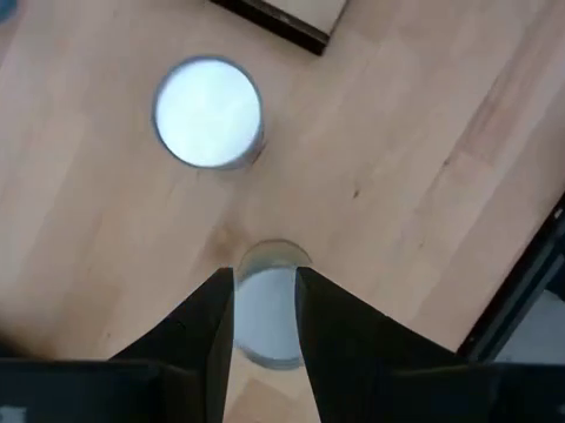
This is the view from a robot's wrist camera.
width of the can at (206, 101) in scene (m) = 0.066
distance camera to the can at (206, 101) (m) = 0.225
